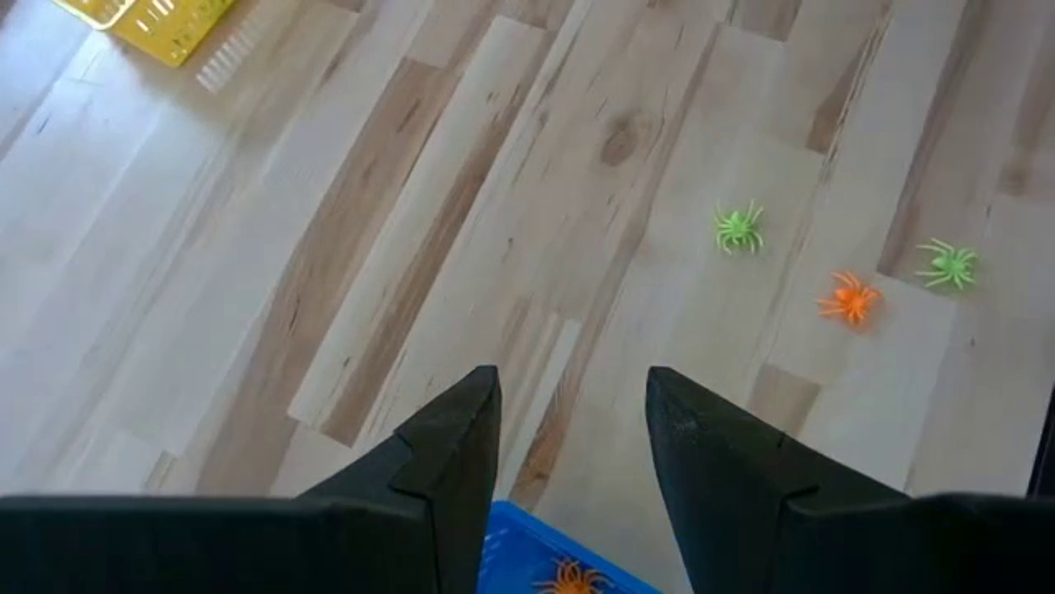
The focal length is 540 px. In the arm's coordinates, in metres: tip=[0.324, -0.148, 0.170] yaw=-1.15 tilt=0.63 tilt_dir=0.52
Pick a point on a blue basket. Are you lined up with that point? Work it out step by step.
Blue basket: pixel (521, 570)
Where the gripper would land if lowered vertically: (576, 431)
Error right in the image ≈ -0.028 m
Error up in the image ≈ -0.067 m
Image right, in the arm's axes = (cos(yaw), sin(yaw)) = (cos(-1.15), sin(-1.15)) = (0.408, -0.913)
Image up, in the arm's axes = (-sin(yaw), cos(yaw)) = (0.913, 0.408)
Move = error right × image right + error up × image up = -0.028 × (0.408, -0.913) + (-0.067) × (0.913, 0.408) = (-0.073, -0.002) m
Goal = tip + move = (0.324, -0.148) + (-0.073, -0.002) = (0.251, -0.150) m
Distance to move = √((-0.073)² + (-0.002)²) = 0.073 m
Lined up (within 0.02 m)? 0.073 ≥ 0.02, so no
